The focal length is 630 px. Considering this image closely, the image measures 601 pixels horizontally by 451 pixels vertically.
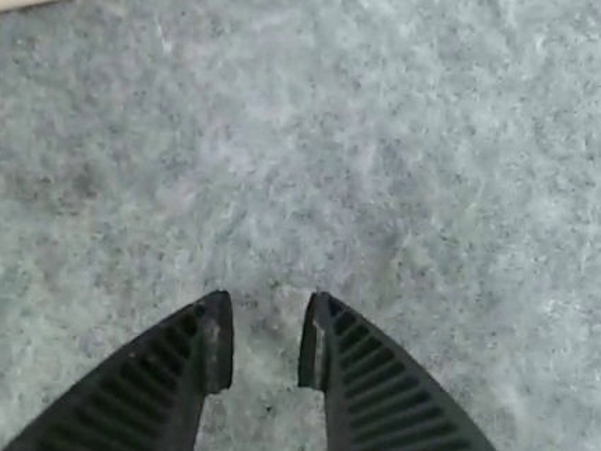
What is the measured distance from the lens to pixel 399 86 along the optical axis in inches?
6.69

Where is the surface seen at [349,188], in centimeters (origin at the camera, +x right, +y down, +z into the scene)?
(1.3, -1.0, 16.2)

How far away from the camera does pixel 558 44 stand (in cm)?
18.9

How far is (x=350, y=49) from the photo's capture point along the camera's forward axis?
16.6 cm

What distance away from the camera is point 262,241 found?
15.3 cm

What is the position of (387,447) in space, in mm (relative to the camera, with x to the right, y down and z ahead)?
(12, 32, 92)

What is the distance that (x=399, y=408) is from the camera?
0.10 metres

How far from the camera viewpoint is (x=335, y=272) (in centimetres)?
15.9

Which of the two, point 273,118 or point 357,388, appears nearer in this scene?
point 357,388

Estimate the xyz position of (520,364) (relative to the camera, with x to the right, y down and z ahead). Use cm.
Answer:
(6.0, 3.8, 17.4)

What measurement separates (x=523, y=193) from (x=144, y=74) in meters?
0.11

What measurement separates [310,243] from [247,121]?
0.03 m

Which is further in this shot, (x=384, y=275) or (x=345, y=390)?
(x=384, y=275)

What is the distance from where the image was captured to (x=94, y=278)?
0.14 metres

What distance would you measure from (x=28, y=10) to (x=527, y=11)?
13.7cm

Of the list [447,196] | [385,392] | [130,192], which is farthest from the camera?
[447,196]

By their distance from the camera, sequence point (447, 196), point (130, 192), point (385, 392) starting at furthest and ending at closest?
1. point (447, 196)
2. point (130, 192)
3. point (385, 392)

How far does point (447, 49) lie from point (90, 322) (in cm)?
11.8

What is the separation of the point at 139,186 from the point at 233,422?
0.06 m

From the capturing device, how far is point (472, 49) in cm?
17.9

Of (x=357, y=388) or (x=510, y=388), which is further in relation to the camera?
(x=510, y=388)

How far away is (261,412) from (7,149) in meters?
0.08

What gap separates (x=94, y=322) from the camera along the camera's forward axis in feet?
0.46
